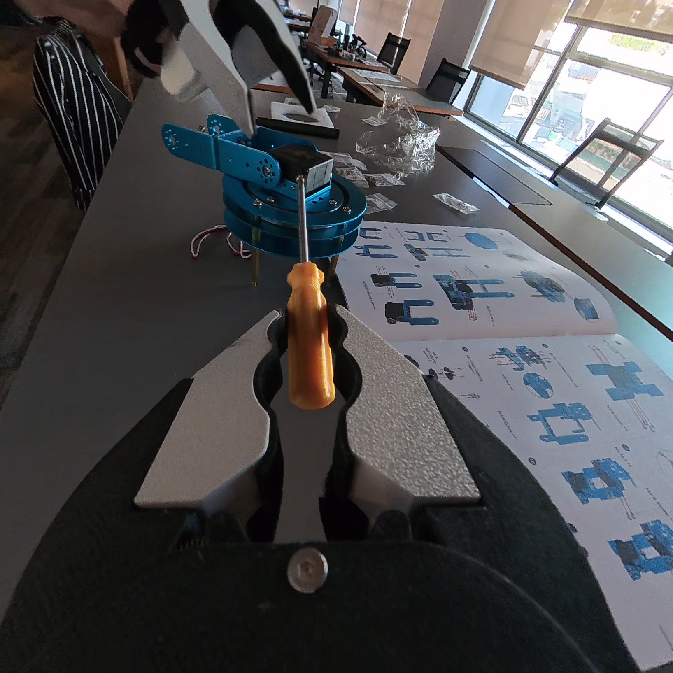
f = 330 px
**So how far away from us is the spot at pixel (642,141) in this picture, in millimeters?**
2177

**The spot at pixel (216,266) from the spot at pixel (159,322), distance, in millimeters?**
85

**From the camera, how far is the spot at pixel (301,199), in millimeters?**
183

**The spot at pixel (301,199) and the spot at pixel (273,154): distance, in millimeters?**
98

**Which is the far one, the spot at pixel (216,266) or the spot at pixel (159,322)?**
spot at pixel (216,266)

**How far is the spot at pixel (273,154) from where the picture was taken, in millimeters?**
251

